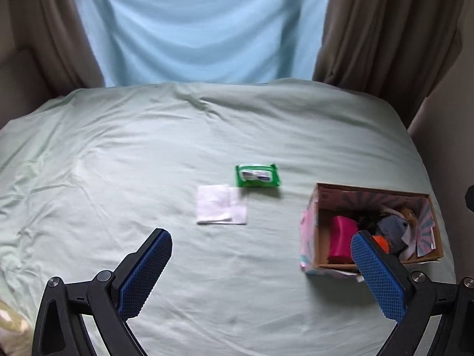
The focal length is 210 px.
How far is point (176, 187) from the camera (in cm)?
51.1
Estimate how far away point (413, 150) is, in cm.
63.6
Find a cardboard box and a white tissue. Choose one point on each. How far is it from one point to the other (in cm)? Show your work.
Cardboard box: pixel (436, 236), depth ≈ 33.3 cm
White tissue: pixel (221, 204), depth ≈ 49.2 cm
Difference in the image plane ≈ 48.7 cm
Depth difference = 49.2 - 33.3 = 15.9 cm
Total distance = √(difference in the image plane² + depth difference²) = √(48.7² + 15.9²) = 51.2 cm
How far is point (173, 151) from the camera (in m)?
0.580
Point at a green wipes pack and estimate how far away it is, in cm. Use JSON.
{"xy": [258, 176], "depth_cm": 50.6}
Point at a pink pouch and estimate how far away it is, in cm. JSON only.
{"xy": [342, 239], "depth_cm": 40.3}
